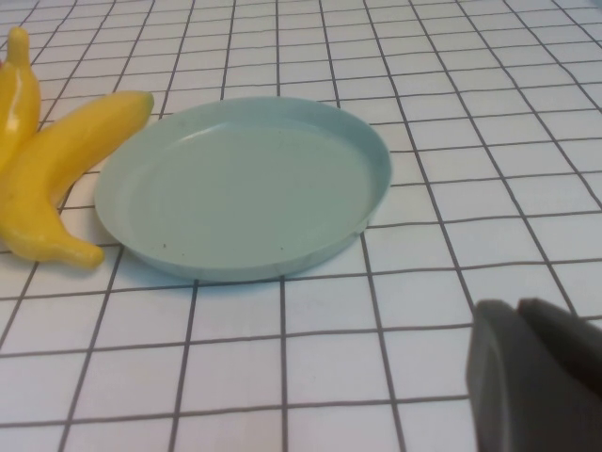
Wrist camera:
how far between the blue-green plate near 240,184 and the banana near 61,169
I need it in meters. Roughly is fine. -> 0.11
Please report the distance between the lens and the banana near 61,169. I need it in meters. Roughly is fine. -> 0.36
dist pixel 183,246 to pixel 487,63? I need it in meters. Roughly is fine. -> 0.34
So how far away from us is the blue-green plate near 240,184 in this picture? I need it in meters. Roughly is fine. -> 0.38
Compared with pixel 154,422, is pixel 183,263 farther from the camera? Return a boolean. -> true
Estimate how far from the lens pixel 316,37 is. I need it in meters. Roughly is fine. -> 0.56
